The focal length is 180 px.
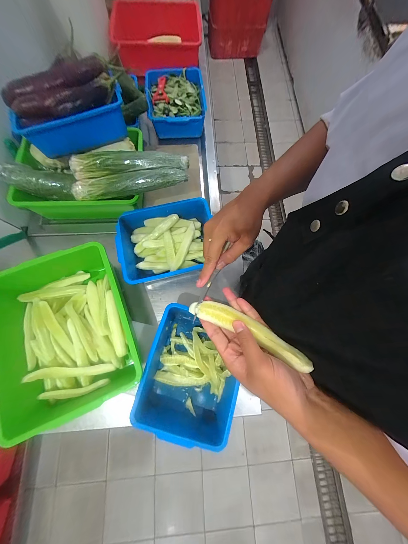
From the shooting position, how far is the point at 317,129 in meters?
0.35

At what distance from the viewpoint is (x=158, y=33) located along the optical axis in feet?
2.88

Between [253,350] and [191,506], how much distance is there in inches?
66.36

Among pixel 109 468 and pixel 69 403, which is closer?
pixel 69 403

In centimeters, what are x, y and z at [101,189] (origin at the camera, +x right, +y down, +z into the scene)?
(-30.2, -24.3, 53.6)

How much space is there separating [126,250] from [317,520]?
1936 mm

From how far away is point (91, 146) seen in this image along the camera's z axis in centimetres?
55.8

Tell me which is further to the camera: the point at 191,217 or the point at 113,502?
the point at 113,502

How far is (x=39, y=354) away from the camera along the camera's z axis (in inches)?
18.79

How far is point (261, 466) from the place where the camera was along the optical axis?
1274 mm

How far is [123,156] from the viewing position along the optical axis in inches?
20.57

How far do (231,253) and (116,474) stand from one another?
5.565 feet

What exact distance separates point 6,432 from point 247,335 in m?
0.55

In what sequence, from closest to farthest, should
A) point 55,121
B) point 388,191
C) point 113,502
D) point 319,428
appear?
point 388,191 < point 319,428 < point 55,121 < point 113,502

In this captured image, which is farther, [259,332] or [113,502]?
[113,502]

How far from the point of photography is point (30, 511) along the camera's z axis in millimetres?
1113

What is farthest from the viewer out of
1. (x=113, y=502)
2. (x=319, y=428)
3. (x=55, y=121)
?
(x=113, y=502)

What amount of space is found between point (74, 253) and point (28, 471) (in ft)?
5.26

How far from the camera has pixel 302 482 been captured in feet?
3.99

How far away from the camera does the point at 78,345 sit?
504 millimetres

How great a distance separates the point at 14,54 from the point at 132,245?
3.361 ft

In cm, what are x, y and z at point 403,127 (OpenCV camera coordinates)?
(17.1, -12.4, 15.5)

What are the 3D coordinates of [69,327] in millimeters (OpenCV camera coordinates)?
(-377, 157, 507)
